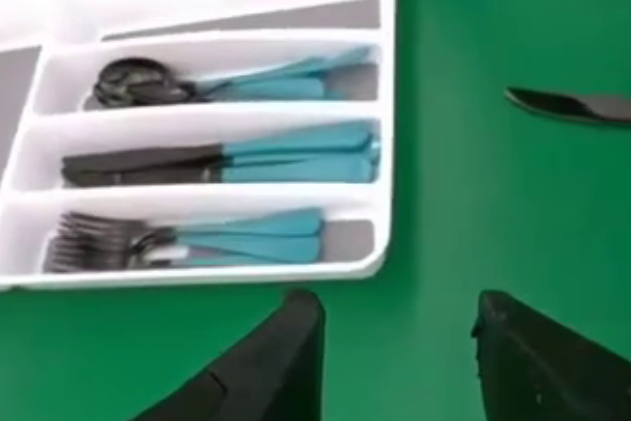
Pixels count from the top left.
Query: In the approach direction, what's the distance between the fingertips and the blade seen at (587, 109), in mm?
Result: 289 mm
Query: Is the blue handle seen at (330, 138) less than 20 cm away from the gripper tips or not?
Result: No
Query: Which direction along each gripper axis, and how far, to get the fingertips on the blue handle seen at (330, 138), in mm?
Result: Left 24 mm, down 37 mm and forward 303 mm
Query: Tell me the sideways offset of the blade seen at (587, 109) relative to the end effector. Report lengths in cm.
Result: Right 14 cm
